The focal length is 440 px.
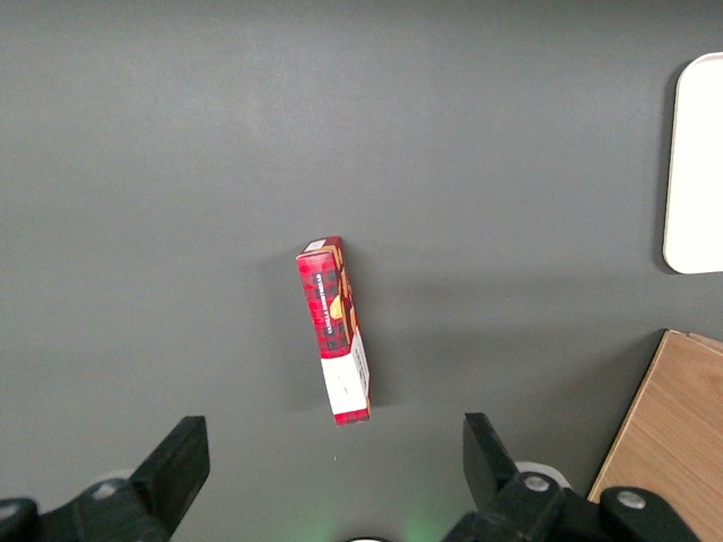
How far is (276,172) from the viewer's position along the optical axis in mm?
556

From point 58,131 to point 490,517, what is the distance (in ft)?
2.149

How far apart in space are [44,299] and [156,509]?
618mm

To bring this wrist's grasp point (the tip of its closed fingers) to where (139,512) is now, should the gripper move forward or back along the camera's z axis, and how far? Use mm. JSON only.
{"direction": "back", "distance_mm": 70}

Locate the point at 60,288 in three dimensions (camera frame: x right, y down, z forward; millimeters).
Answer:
(-415, 16, 593)

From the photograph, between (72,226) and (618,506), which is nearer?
(618,506)

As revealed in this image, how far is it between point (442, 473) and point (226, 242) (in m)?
0.461

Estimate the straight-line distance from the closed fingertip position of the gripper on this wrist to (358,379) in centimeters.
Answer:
35.8

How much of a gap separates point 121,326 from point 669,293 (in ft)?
2.469

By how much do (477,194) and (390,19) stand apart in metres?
0.233

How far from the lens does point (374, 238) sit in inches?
22.65

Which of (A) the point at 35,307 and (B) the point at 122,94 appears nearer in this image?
(B) the point at 122,94

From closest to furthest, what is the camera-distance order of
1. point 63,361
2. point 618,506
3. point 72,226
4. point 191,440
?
point 618,506 < point 191,440 < point 72,226 < point 63,361

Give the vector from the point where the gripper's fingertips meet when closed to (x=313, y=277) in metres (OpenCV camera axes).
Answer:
(-0.044, -0.052, 0.319)

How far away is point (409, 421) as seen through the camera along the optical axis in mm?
637

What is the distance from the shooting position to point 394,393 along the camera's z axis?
0.628 meters

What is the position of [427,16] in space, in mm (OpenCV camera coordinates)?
(74, -306, 512)

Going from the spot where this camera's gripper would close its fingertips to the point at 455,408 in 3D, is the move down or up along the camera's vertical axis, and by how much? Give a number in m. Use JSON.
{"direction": "down", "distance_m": 0.137}

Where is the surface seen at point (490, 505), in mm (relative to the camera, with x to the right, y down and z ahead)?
(29, 53, 101)

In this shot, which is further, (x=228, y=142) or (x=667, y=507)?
(x=228, y=142)

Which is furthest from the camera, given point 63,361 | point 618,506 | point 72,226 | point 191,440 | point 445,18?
point 63,361

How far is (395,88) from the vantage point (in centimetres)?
53.1

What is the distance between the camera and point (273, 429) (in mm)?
643

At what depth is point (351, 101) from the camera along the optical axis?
535 mm

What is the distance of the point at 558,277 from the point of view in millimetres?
585

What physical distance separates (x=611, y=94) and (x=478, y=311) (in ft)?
1.029

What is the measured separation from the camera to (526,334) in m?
0.605
